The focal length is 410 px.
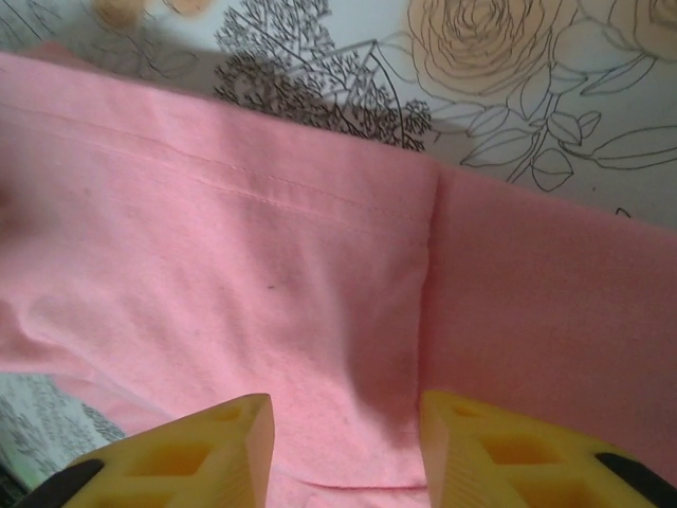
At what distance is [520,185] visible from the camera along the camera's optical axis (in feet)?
0.33

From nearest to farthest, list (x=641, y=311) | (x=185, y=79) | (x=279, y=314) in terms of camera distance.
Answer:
(x=641, y=311) < (x=279, y=314) < (x=185, y=79)

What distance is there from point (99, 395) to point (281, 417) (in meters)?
0.12

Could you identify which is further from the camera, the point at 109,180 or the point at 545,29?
the point at 109,180

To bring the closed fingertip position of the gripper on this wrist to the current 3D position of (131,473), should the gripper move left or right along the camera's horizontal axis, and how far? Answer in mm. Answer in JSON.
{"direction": "left", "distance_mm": 32}

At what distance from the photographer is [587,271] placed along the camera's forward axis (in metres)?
0.09

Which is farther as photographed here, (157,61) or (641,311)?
(157,61)

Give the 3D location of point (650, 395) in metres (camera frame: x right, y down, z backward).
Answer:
(0.069, 0.032, -0.091)

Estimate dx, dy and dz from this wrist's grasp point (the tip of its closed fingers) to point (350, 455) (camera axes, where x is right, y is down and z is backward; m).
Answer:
(0.001, 0.018, -0.015)

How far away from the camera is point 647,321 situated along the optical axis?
0.294 ft

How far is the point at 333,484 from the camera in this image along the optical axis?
0.11 m

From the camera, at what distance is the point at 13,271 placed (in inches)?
6.52

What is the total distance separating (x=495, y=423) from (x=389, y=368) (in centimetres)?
3.8

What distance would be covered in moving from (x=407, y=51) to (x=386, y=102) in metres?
0.01

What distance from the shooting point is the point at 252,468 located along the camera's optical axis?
0.07m

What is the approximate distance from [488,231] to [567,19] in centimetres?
5.0

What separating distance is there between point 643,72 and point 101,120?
14.9cm

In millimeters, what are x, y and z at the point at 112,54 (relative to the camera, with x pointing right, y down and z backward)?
(-96, -83, -170)

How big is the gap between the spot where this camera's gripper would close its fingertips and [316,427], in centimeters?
2.5

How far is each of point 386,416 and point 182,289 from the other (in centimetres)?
7.7

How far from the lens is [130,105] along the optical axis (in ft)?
0.42

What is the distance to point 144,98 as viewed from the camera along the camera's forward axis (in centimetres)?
12.6

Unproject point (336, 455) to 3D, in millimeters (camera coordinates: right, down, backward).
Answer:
(-1, 54, -110)

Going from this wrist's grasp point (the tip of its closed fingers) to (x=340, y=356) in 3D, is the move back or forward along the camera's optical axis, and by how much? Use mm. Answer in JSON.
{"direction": "forward", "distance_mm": 18}

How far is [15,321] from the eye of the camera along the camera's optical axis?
0.17 m

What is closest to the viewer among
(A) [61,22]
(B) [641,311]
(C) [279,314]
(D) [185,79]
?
(B) [641,311]
